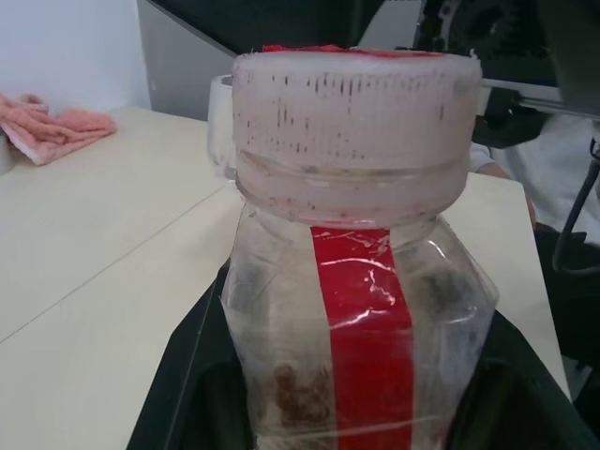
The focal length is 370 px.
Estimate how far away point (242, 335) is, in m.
0.060
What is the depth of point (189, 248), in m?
0.359
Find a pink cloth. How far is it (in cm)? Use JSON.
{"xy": [47, 138], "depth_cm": 51.5}
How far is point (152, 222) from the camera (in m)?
0.393
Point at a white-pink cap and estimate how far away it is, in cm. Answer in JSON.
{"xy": [320, 117], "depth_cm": 5.5}
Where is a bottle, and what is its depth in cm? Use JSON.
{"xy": [384, 291], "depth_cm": 5.7}
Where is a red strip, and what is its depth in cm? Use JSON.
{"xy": [369, 391], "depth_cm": 5.8}
